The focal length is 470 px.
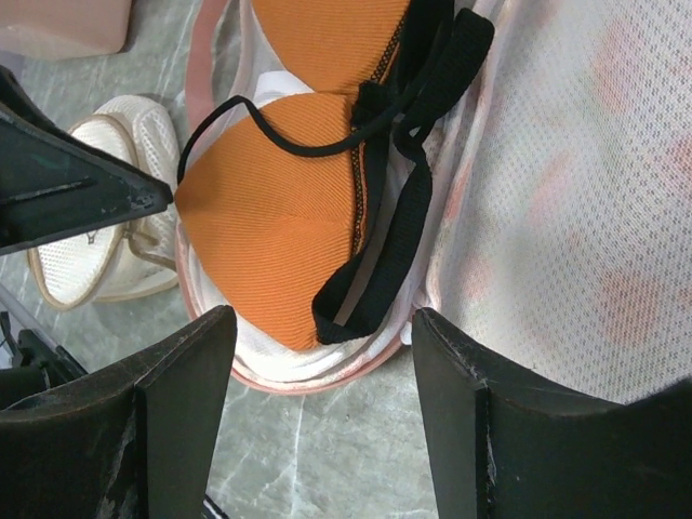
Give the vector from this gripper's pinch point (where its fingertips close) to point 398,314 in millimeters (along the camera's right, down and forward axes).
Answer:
(31, 6, 62)

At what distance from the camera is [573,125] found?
158 millimetres

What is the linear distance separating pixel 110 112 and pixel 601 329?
0.402 meters

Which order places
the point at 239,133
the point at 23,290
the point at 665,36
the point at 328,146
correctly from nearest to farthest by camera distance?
the point at 665,36 < the point at 328,146 < the point at 239,133 < the point at 23,290

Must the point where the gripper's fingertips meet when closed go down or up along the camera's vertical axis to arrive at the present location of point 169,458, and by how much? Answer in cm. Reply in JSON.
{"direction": "down", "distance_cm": 2.1}

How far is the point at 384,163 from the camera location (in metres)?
0.202

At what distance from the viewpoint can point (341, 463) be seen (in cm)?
25.1

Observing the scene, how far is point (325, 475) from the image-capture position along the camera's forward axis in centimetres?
25.7

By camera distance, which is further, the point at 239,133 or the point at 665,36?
the point at 239,133

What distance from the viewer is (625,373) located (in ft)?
0.464

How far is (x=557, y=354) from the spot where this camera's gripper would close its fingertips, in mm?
81

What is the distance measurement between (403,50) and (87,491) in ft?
0.637

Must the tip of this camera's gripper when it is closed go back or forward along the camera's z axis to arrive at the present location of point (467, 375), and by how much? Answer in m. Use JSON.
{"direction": "back", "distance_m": 0.062}

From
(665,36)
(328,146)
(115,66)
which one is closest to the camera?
(665,36)

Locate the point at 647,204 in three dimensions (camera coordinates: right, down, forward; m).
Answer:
(0.085, -0.015, 0.132)

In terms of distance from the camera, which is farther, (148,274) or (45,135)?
(148,274)

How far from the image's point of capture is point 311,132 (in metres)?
0.223

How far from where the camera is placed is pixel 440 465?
0.350 ft

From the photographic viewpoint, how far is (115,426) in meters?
0.070

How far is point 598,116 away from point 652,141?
22 millimetres

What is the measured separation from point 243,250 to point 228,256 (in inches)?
0.47

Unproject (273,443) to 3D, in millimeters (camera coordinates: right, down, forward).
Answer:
(-44, 111, 283)

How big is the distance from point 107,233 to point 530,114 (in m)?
0.316

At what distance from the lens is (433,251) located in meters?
0.205

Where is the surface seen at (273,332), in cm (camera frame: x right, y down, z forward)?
(-3.7, 3.6, 23.4)

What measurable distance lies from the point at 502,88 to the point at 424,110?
0.109 ft

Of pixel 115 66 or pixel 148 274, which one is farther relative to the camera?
pixel 115 66
